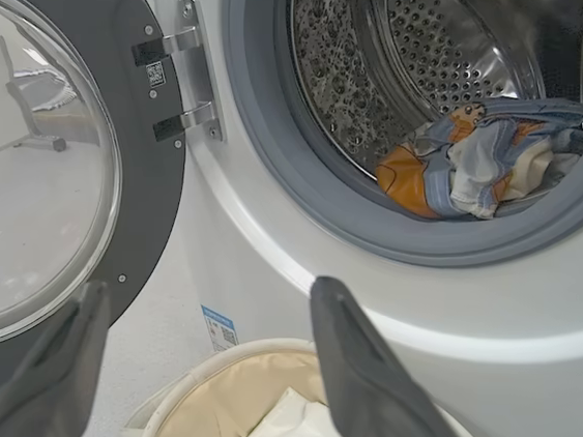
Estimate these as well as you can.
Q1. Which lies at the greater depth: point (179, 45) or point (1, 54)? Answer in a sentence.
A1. Point (179, 45), it's more distant.

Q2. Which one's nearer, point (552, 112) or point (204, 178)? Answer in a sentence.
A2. It looks like point (552, 112) is nearer.

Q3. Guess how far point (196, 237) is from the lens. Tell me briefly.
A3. 657 mm, roughly.

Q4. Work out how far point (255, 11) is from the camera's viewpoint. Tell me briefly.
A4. Maybe 466 mm.

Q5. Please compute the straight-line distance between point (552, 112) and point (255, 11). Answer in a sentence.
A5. They're about 277 mm apart.

